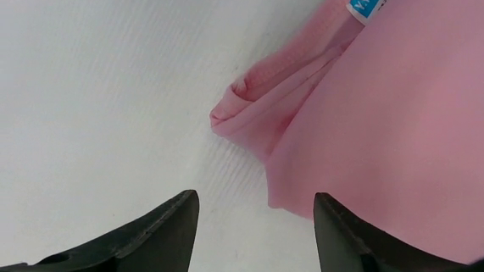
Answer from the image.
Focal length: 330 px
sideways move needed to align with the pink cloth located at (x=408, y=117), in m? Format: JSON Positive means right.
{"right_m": 0.087}
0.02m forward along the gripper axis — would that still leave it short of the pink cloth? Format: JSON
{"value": true}
